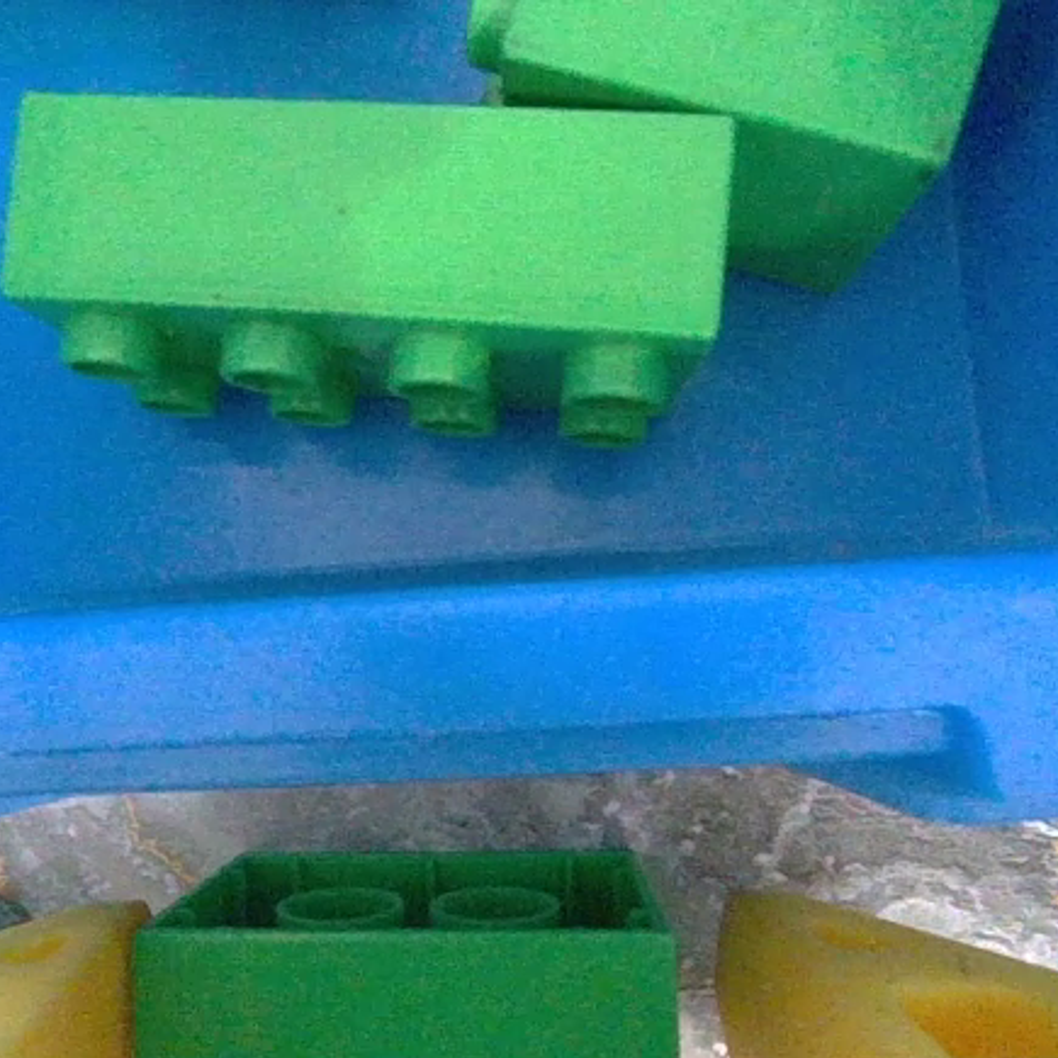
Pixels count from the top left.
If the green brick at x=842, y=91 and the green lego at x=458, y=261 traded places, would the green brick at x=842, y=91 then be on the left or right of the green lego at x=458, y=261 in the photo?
left
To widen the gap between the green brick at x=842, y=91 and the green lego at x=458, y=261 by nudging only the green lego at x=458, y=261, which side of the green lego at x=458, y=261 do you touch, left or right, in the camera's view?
right
